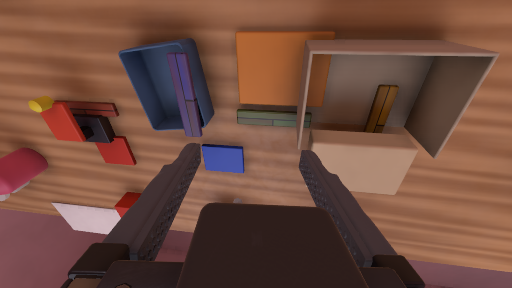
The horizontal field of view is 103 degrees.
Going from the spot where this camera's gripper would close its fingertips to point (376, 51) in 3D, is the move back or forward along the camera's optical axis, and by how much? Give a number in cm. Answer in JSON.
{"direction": "forward", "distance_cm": 4.2}

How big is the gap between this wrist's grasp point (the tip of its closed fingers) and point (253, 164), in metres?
0.267

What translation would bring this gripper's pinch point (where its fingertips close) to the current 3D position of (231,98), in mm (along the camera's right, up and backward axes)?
(-39, 89, -189)

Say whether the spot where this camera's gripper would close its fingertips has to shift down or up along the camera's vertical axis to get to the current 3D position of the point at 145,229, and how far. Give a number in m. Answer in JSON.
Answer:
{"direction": "down", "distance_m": 0.024}

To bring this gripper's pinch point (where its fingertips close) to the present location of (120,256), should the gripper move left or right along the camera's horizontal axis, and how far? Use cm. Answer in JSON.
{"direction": "left", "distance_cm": 4.0}

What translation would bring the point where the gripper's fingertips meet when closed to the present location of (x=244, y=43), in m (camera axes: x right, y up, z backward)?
(-0.013, 0.156, -0.130)

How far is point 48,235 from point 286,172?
1908 mm

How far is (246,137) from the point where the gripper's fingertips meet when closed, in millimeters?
231

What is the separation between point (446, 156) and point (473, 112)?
8.5 cm

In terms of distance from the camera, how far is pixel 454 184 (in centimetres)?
39.2

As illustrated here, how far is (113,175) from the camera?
0.516m

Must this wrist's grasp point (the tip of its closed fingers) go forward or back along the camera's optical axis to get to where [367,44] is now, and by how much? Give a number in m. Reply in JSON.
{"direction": "forward", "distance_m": 0.077}

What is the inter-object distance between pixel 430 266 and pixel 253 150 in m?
2.289

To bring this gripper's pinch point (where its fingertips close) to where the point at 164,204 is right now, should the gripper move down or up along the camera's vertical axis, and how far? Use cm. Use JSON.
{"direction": "down", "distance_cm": 1.8}

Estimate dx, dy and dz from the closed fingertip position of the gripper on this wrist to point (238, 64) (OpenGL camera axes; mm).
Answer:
(-23, 132, -148)

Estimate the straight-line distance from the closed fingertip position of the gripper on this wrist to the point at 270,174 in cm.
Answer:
28.2

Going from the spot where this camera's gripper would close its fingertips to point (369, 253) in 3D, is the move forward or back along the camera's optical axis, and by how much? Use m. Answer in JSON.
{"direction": "back", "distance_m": 0.090}

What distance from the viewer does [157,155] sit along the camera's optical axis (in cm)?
45.7

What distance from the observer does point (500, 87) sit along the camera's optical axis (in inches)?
11.49

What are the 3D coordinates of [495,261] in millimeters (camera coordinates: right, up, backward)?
(581, -285, -498)
